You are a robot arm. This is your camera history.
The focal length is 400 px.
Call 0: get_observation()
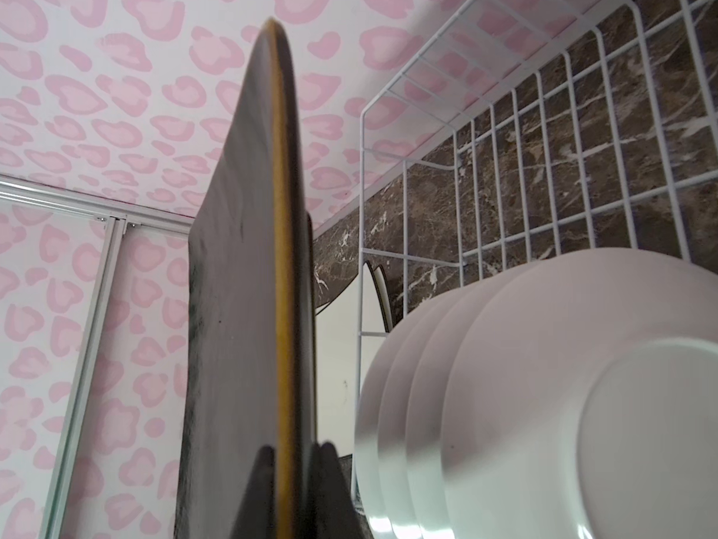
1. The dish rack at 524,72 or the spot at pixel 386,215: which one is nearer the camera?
It's the dish rack at 524,72.
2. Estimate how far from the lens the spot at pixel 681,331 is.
Roughly 19.6 centimetres from the viewpoint.
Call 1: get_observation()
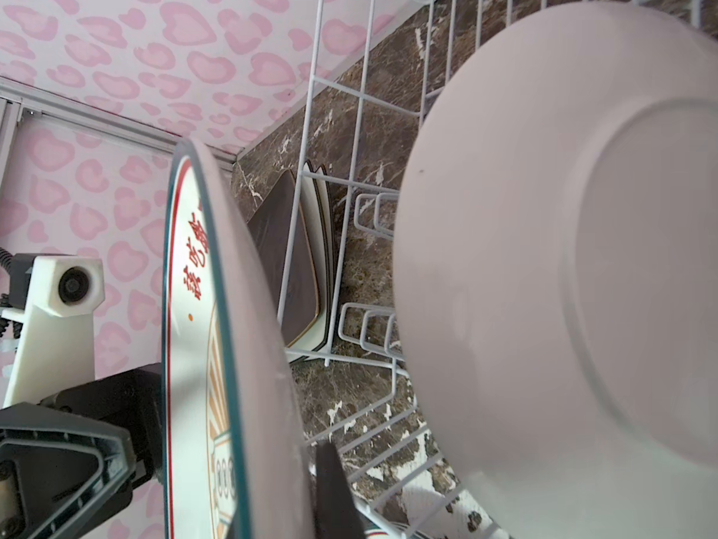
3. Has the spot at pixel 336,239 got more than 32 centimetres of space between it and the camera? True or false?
true
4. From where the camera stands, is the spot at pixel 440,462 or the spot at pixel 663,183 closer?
the spot at pixel 663,183
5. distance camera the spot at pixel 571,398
Maybe 12.5 centimetres.
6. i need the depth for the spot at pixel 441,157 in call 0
I'd estimate 51.8 centimetres.
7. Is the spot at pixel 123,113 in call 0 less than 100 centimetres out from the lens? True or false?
true
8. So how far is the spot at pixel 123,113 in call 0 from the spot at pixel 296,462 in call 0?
Around 58.8 centimetres.
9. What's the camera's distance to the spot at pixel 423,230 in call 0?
The camera is 52.5 centimetres from the spot at pixel 423,230 in call 0.
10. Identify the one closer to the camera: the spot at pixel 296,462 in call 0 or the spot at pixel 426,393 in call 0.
The spot at pixel 296,462 in call 0 is closer.
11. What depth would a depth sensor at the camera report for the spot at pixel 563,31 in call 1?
Around 14.9 centimetres.
